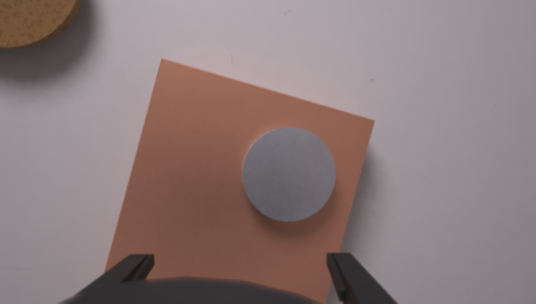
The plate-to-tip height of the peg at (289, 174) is 0.9 cm.
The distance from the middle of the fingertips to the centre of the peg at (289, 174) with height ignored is 3.8 cm.
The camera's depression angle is 83 deg.
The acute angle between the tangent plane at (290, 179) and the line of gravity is 90 deg.
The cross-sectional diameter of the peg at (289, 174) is 4.5 cm.
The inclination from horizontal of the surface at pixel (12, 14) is 0 deg.
